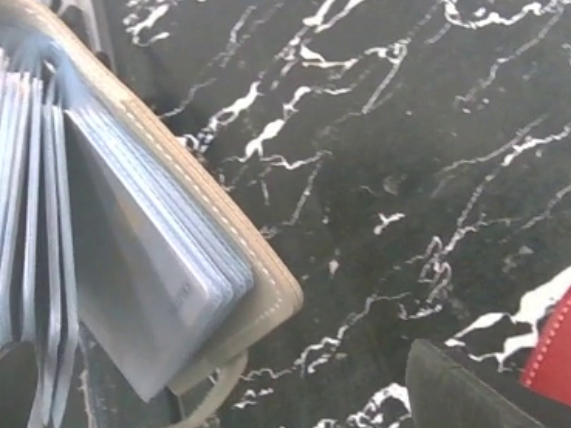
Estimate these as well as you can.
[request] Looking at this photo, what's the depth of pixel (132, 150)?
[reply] Pixel (132, 150) sits about 13.9 cm away.
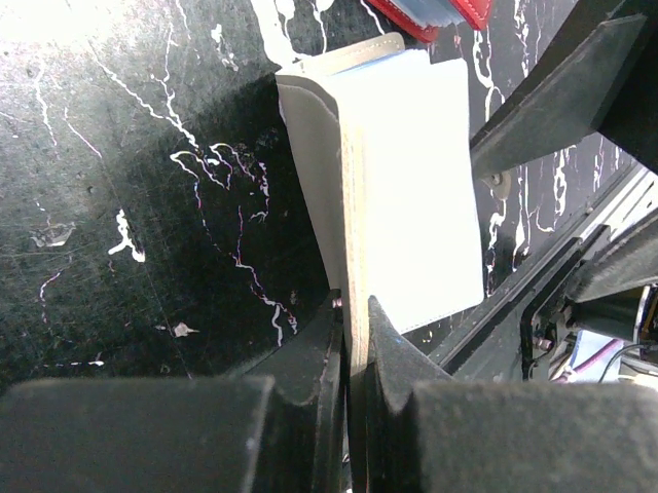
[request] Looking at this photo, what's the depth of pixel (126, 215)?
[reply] Pixel (126, 215) sits about 12.8 cm away.
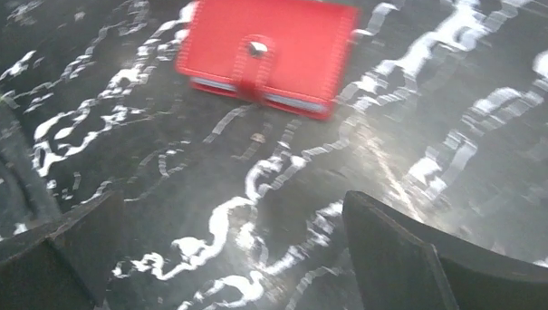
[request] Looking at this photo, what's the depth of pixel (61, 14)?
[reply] Pixel (61, 14) sits about 31.5 cm away.
